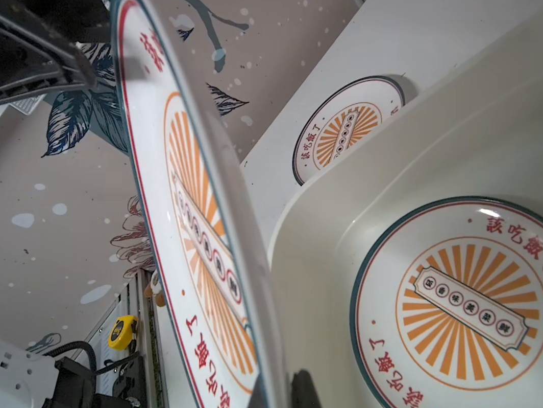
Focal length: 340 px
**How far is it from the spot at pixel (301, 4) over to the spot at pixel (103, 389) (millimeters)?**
757 mm

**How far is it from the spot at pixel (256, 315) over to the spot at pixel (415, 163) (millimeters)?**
301 mm

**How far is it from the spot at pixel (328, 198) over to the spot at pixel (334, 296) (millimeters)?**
95 mm

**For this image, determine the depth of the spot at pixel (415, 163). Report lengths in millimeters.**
329 mm

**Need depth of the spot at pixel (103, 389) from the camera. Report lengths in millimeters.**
621 mm

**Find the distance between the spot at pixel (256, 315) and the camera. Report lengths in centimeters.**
7.0 cm

